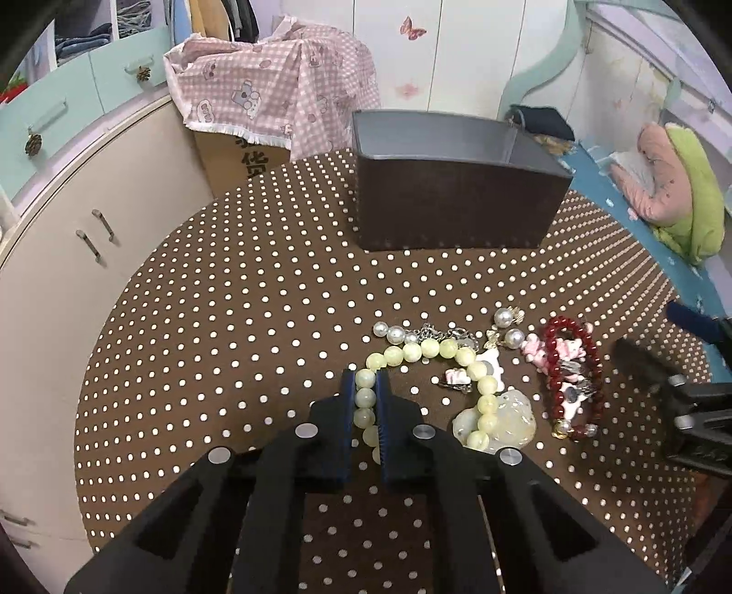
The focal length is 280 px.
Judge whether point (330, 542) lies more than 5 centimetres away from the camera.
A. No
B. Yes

B. Yes

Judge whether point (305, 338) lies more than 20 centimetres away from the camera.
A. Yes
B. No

B. No

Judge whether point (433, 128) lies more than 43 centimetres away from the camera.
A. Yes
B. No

B. No

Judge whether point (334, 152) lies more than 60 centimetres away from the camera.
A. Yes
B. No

B. No

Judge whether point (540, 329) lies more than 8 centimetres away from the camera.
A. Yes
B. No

A. Yes

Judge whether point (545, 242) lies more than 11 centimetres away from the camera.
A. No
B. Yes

B. Yes

